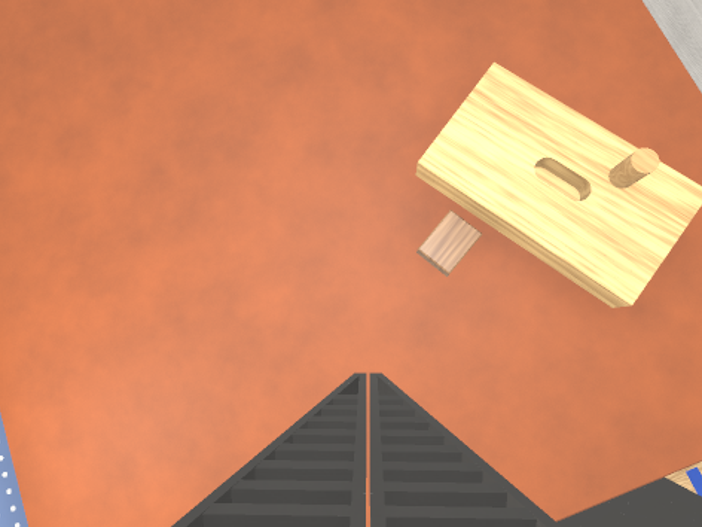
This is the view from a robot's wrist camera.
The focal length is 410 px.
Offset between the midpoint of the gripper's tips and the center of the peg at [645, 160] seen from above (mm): 247
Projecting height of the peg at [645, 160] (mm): 33
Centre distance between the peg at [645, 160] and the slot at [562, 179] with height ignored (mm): 48
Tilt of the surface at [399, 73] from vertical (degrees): 90
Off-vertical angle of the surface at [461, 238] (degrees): 90
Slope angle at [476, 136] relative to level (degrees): 0
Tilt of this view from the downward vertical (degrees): 12
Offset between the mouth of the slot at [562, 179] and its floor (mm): 21
